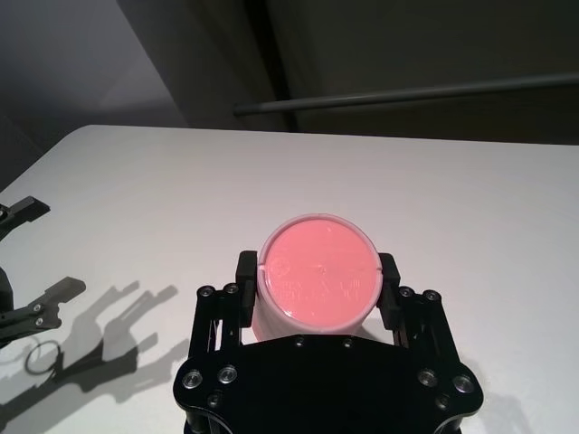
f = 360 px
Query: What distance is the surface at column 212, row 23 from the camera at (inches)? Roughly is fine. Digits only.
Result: 29
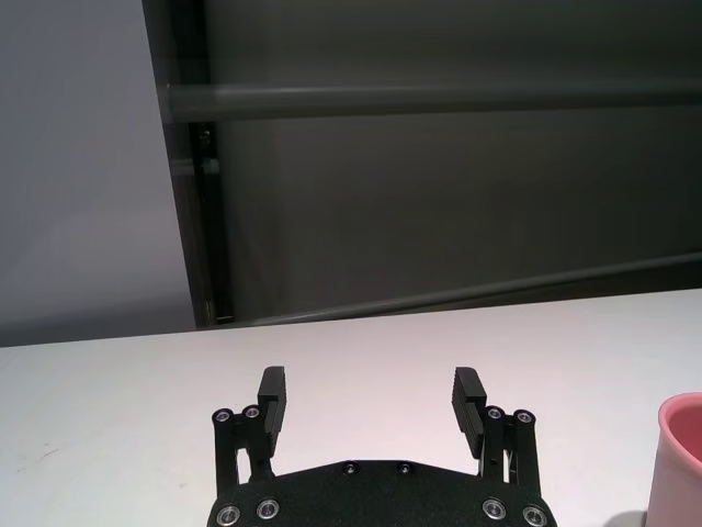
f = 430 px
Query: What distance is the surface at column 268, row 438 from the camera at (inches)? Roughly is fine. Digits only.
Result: 6
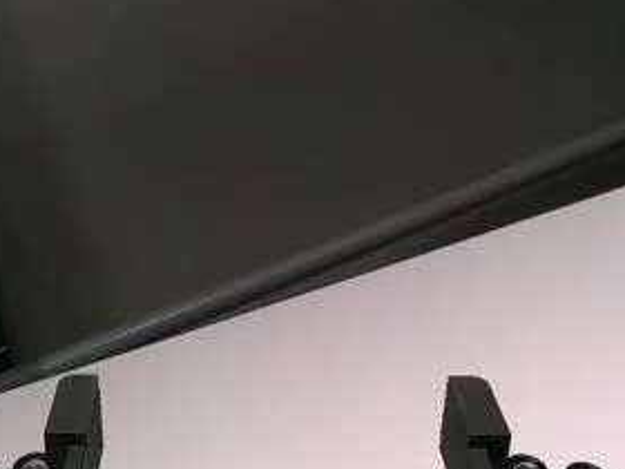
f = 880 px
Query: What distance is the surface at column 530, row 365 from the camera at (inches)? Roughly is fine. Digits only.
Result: 15
